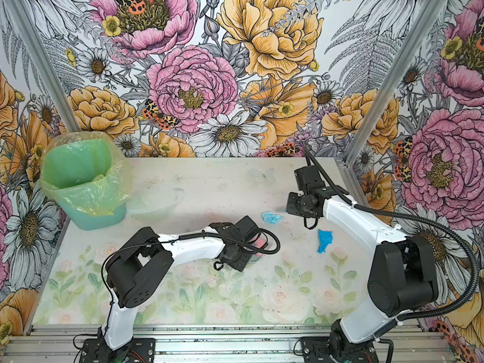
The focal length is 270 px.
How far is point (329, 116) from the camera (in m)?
1.110
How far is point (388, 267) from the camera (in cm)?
46.4
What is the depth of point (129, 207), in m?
1.061
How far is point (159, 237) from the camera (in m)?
0.531
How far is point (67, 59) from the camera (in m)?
0.911
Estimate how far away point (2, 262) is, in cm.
74.4
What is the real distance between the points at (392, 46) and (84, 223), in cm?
120.0
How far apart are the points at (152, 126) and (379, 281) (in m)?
0.934
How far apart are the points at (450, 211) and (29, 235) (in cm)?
124.7
